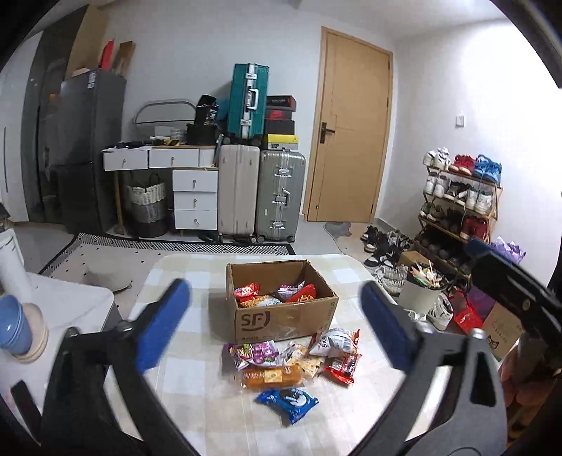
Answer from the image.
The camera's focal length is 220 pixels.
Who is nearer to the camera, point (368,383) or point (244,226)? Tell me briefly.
Point (368,383), it seems.
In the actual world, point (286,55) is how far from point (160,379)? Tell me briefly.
Roughly 302 cm in a straight line.
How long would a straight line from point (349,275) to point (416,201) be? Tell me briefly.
~229 cm
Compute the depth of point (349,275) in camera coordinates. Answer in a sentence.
It's about 73 cm away.
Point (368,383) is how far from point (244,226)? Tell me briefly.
Around 186 cm.
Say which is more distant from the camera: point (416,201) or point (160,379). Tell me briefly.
Looks like point (416,201).
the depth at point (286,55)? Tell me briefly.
212 cm, roughly.
